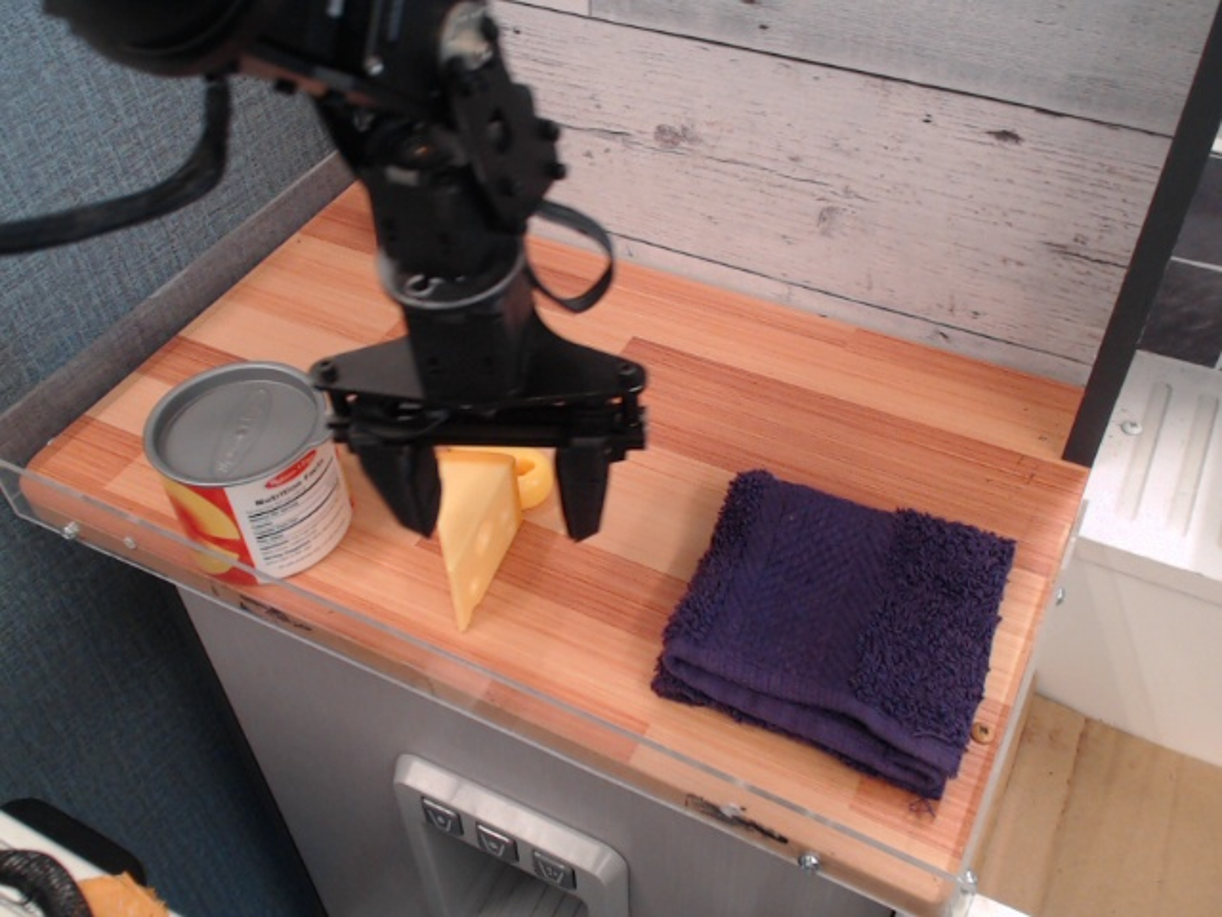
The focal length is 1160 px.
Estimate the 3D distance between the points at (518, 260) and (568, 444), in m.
0.063
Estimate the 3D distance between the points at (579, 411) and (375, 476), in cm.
7.1
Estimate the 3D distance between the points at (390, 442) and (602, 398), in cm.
6.7
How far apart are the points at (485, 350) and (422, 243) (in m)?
0.039
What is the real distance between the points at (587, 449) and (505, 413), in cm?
3.1
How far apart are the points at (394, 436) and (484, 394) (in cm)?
3.7
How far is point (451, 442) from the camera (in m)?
0.370
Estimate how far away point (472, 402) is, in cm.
34.3
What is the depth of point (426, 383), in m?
0.342
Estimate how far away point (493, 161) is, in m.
0.284
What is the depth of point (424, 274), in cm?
31.2
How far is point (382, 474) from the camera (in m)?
0.370
